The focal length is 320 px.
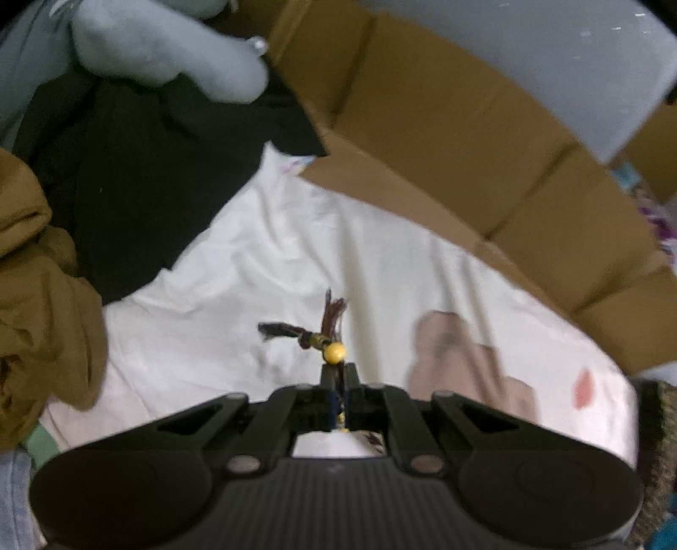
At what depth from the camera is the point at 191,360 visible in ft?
0.81

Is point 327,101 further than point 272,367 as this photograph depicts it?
Yes

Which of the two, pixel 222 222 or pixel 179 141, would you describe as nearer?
pixel 179 141

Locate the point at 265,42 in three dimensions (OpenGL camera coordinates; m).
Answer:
(-0.102, 0.359, -0.316)

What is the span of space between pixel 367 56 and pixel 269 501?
43.6 cm

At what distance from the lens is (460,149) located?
36.9 cm

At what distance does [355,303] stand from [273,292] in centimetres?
8.1

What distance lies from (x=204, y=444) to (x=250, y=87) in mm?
315

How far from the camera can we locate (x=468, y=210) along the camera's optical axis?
438mm

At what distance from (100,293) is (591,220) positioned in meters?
0.60

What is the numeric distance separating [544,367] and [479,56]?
0.43 meters

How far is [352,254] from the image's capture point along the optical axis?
0.34 m

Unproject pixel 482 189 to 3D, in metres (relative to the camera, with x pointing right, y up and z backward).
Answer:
(0.211, 0.160, -0.402)

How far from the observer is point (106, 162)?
191 mm

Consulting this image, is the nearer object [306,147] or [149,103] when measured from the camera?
[149,103]

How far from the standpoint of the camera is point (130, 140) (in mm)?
192

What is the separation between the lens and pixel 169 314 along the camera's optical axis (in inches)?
9.93

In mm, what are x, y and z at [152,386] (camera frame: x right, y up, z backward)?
(-158, -73, -224)

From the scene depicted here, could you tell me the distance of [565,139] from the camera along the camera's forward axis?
0.29 meters

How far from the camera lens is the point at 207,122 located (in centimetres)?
21.4

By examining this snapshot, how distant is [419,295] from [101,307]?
0.31m
